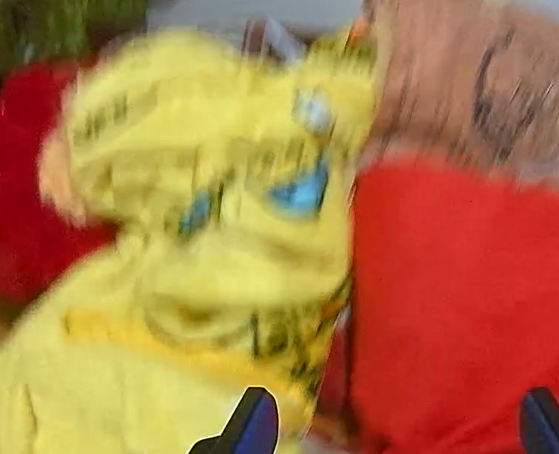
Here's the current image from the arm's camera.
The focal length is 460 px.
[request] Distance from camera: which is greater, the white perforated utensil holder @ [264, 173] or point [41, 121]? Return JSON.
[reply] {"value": null}
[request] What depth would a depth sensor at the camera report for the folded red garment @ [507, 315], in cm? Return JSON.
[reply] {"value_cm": 26.3}
